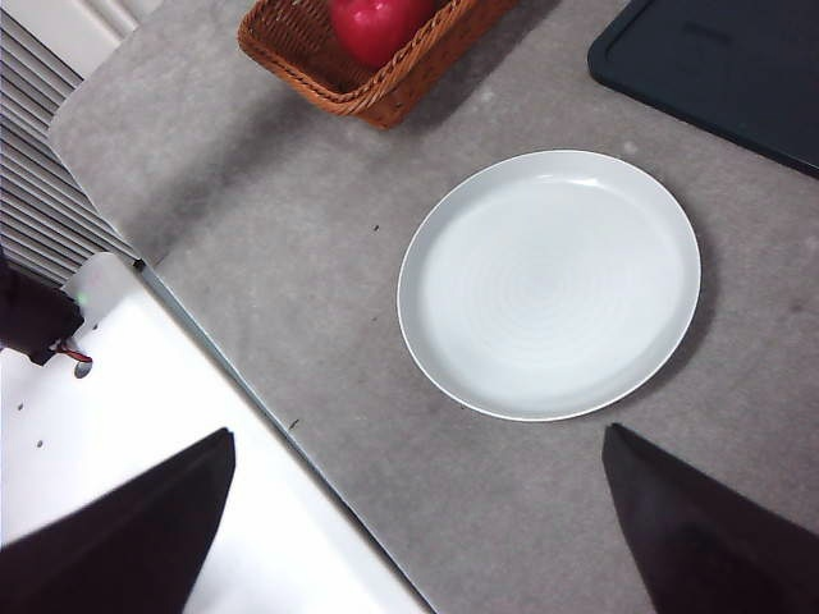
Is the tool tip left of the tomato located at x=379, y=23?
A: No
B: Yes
A

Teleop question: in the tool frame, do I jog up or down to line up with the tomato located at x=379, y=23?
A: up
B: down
A

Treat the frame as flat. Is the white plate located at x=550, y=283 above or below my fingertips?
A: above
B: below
A

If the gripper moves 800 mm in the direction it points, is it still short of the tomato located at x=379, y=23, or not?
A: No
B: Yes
A

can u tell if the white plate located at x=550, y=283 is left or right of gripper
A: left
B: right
B

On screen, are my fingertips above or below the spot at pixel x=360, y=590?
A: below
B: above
B

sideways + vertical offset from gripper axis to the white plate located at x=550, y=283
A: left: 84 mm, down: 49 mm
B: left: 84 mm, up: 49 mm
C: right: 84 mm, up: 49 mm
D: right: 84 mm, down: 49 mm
D

